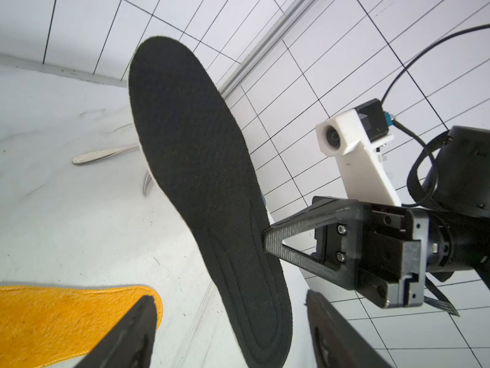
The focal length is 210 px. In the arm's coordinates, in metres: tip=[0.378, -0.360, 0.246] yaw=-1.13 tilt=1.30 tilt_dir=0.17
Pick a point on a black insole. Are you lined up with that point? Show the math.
Black insole: pixel (207, 191)
Where the gripper would land if lowered straight down: (80, 345)
Offset right in the image ≈ -0.017 m (measured parallel to the ground, though from here the point appears right of the landing spot)
Offset up in the image ≈ 0.050 m
Image right, in the arm's axes = (cos(yaw), sin(yaw)) = (cos(-1.13), sin(-1.13)) = (0.427, -0.904)
Image up, in the arm's axes = (-sin(yaw), cos(yaw)) = (0.904, 0.427)
Move = offset right × image right + offset up × image up = -0.017 × (0.427, -0.904) + 0.050 × (0.904, 0.427) = (0.038, 0.037) m
Goal = tip + move = (0.378, -0.360) + (0.038, 0.037) = (0.416, -0.323) m
Length of the move = √(0.038² + 0.037²) = 0.053 m
Lined up (within 0.02 m)? 0.053 ≥ 0.02, so no
